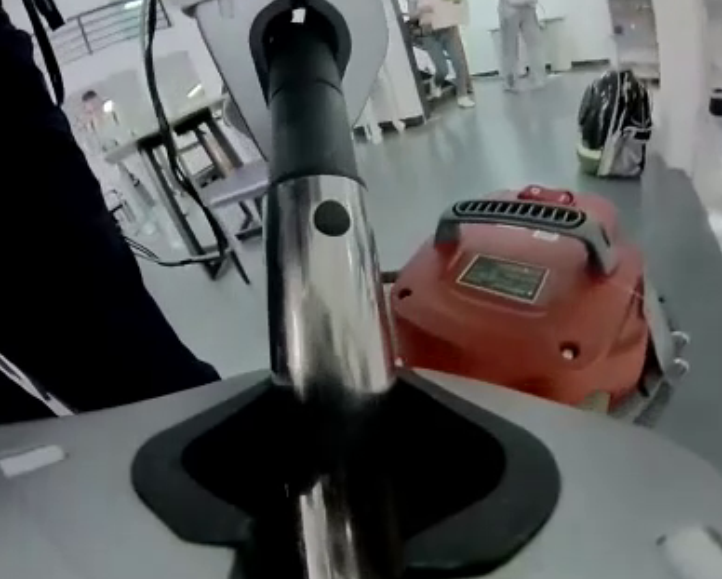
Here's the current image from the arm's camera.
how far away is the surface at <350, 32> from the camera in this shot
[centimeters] 9.9 cm
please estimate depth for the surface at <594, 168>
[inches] 34.6 in
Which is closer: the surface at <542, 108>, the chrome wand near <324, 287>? The chrome wand near <324, 287>
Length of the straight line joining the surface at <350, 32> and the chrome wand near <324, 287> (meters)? 0.121 m
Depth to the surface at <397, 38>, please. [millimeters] 1814 mm
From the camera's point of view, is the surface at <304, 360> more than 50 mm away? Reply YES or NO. YES
